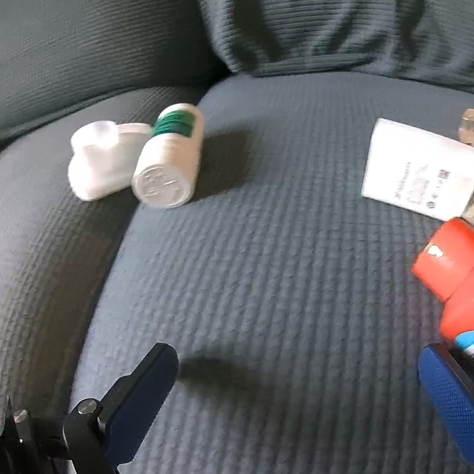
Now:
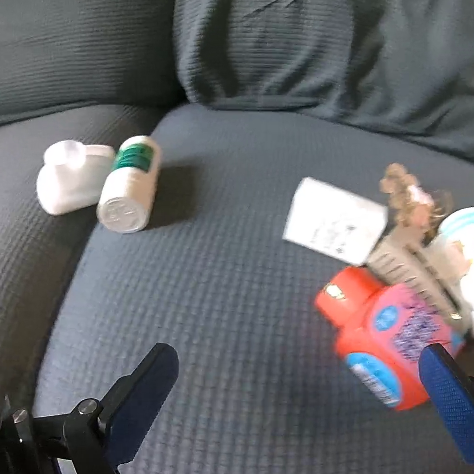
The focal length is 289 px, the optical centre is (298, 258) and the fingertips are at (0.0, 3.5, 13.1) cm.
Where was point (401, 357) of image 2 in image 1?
out of view
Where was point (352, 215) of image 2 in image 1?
[442, 159]
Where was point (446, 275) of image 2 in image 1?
out of view
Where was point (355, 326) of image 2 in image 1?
[469, 296]
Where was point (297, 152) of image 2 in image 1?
[359, 108]
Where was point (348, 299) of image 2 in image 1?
[456, 261]
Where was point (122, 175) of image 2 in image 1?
[159, 142]
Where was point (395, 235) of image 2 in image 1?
out of view
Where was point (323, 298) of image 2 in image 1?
[423, 262]
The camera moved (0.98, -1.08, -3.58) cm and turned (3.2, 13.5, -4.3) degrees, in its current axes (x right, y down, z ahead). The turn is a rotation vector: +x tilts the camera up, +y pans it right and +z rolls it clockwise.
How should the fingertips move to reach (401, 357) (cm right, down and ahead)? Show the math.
Same point in image 1: out of view, so can't triangulate
Depth by eye ≈ 13.0 cm
Right of the camera ≈ 5.1 cm
Down from the camera ≈ 4.9 cm
From the fingertips = (right, down, depth) - fingertips = (5.1, 4.9, 13.0) - (0.0, 3.5, 13.1) = (5.1, 1.4, -0.1) cm
If I closed now, would that point be between the fingertips? no
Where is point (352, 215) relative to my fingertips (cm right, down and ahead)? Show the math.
Same point in image 1: (442, 159)
Lens distortion: too large to triangulate
Depth by eye ≈ 17.6 cm
Right of the camera = (x - centre x) · depth / focal length = (352 - 298) · 17.6 / 289 = 3.3 cm
Down from the camera = (y - centre y) · depth / focal length = (215 - 258) · 17.6 / 289 = -2.6 cm
From the fingertips = (right, down, depth) - fingertips = (3.3, -2.6, 17.6) - (0.0, 3.5, 13.1) = (3.3, -6.1, 4.5) cm
If I closed now, would that point be between the fingertips? no
